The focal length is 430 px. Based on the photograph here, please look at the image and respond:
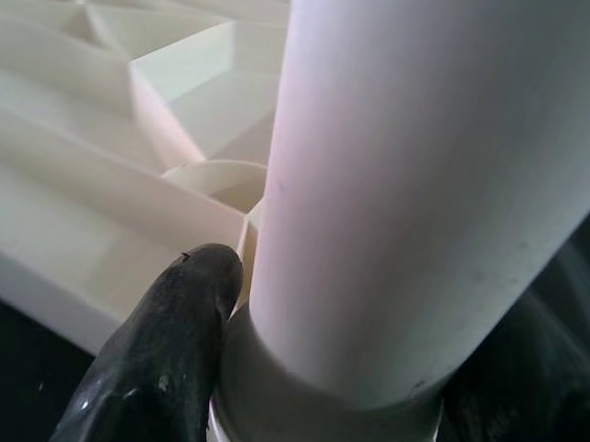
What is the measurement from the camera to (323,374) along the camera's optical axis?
61mm

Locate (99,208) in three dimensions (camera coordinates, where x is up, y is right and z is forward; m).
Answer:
(0.005, -0.084, 0.180)

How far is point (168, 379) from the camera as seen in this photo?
0.186ft

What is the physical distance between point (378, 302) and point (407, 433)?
2.9 cm

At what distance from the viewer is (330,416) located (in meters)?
0.065

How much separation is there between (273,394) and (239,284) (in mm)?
25

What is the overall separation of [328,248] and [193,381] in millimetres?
28

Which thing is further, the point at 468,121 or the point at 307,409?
the point at 307,409

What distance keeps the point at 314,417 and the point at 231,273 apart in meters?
0.031

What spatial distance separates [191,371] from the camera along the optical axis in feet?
0.198

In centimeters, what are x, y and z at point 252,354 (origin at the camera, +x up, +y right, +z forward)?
(-2.1, -0.7, 6.8)

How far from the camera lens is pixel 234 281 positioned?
0.083m

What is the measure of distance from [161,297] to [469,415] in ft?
0.167

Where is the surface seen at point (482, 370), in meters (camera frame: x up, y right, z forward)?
(-0.022, 0.027, 0.062)

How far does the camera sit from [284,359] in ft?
0.207

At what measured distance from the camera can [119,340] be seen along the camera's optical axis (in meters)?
0.062

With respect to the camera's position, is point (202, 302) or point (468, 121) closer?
point (468, 121)

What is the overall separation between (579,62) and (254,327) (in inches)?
2.13

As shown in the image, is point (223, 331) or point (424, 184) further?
point (223, 331)

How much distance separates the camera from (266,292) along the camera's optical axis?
63mm

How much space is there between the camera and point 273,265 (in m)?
0.059
